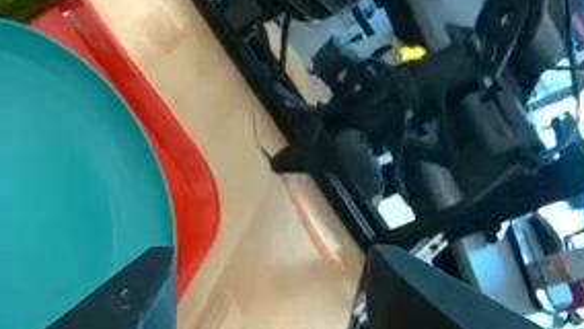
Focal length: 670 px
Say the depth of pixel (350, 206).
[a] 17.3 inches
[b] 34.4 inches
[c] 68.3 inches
[b] 34.4 inches
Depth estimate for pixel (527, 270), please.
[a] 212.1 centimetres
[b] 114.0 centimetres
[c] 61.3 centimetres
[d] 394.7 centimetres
[b] 114.0 centimetres
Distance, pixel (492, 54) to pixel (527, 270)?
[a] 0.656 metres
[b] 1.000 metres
[a] 0.656 metres
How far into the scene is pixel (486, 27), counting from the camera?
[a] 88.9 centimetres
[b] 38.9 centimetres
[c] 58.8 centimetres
[c] 58.8 centimetres
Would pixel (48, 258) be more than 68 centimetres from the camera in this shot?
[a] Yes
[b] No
[b] No
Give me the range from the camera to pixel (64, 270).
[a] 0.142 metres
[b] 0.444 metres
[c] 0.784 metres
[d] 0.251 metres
[b] 0.444 metres
